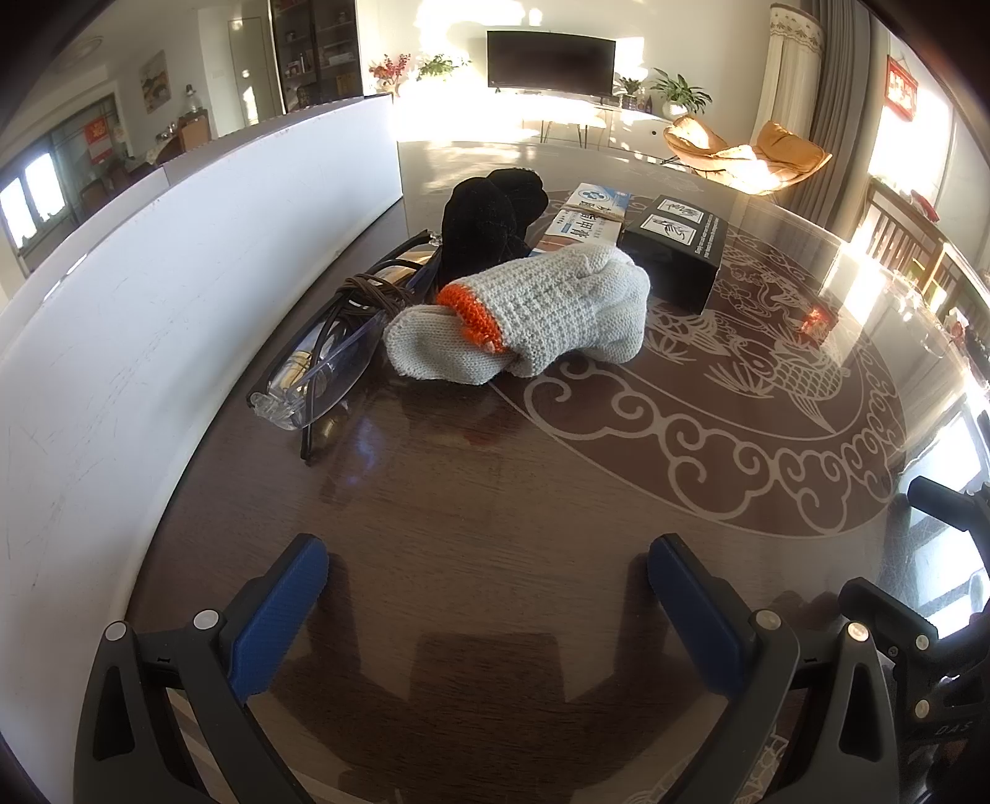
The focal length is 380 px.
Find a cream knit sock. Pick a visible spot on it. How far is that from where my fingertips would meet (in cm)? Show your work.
Where the fingertips would meet: pixel (483, 526), depth ~ 13.1 cm
Cream knit sock: pixel (513, 316), depth ~ 12.4 cm
Forward = object depth - fingertip depth = 12.4 - 13.1 = -0.7 cm
Right of the fingertips ~ 1.0 cm
Down from the fingertips ~ -7.2 cm
Distance = sqrt(forward**2 + right**2 + down**2) = sqrt((-0.7)**2 + 1.0**2 + (-7.2)**2) = 7.3 cm
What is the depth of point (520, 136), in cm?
202.5
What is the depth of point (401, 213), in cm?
27.1
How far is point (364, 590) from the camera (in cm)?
11.0
